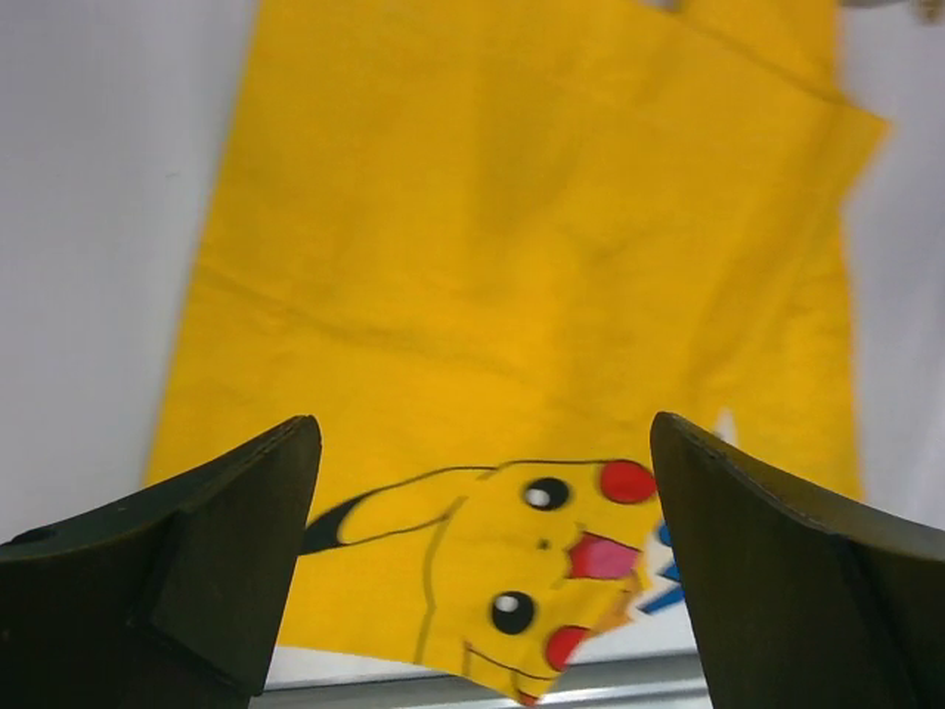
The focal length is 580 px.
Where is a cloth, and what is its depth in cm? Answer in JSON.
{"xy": [510, 229], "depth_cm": 27.9}
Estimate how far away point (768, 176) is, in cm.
29.2
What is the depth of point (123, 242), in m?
0.251
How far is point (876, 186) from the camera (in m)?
0.306
